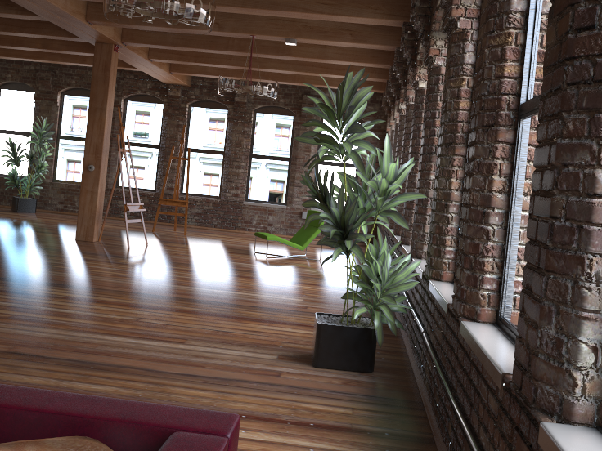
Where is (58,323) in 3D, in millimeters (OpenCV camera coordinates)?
(-1856, 745, 5603)

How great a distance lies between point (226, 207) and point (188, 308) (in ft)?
30.6

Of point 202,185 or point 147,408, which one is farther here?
point 202,185

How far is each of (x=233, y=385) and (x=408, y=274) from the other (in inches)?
55.1

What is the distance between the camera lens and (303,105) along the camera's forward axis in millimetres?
15474

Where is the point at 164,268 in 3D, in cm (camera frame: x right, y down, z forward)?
(-171, 54, 916)

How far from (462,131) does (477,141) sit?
4.46 ft

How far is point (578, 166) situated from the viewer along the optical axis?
2.01 metres

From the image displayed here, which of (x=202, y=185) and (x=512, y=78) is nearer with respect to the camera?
(x=512, y=78)

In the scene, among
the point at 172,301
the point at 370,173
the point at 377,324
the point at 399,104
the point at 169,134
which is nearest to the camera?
the point at 377,324

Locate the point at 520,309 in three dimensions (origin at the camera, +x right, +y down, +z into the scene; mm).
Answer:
(705, 268, 2347)

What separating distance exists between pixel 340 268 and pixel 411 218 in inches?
133

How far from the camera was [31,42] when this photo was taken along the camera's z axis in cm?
1263

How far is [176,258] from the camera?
404 inches

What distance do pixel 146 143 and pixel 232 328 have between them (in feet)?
35.8

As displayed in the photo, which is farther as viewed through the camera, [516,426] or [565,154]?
[516,426]

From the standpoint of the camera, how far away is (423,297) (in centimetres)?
526

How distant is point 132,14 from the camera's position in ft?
18.0

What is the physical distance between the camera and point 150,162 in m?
16.2

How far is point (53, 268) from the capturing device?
826cm

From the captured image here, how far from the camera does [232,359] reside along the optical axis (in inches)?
198

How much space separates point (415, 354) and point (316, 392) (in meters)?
1.25

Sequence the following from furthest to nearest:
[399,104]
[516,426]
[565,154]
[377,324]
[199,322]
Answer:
[399,104], [199,322], [377,324], [516,426], [565,154]
